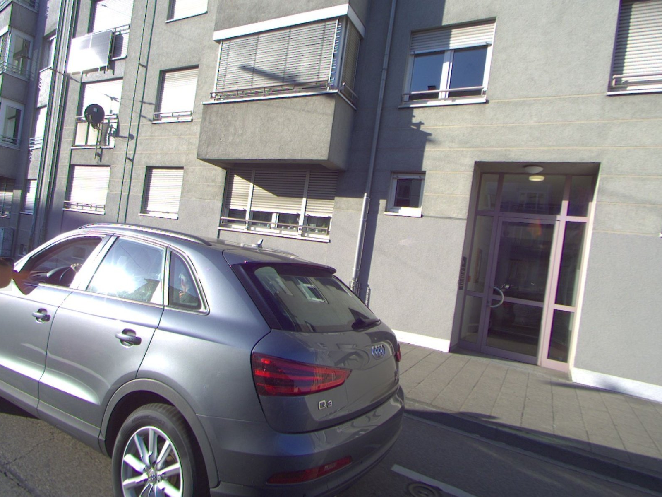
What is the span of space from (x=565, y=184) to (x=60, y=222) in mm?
14697

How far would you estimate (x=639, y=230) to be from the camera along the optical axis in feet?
20.9

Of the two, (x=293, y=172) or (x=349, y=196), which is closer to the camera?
(x=349, y=196)

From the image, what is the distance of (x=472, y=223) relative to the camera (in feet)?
26.1

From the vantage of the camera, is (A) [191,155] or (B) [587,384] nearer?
(B) [587,384]

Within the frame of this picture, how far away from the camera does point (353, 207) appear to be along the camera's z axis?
334 inches

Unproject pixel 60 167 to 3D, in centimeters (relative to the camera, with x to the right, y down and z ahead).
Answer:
(-936, -269, 1366)

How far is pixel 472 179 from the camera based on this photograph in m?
7.47

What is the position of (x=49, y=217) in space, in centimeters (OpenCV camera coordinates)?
(-978, -104, 1369)

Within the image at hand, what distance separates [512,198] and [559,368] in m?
4.58

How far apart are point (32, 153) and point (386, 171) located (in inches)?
575

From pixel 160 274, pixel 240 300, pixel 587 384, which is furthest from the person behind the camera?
pixel 587 384

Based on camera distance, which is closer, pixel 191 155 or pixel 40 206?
pixel 191 155

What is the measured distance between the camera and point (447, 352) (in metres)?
7.38

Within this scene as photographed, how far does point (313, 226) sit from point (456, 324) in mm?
3662

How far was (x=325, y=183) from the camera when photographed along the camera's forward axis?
899cm

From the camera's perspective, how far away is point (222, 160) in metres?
9.27

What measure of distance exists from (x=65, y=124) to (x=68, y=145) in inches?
32.6

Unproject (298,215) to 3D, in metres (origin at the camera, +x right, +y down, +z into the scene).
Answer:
(-0.77, -0.75, 9.69)

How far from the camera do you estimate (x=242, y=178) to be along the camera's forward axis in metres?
10.0

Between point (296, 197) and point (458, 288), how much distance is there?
3987mm

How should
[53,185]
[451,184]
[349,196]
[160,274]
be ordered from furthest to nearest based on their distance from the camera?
[53,185], [349,196], [451,184], [160,274]

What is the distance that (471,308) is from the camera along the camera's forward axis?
9343 millimetres
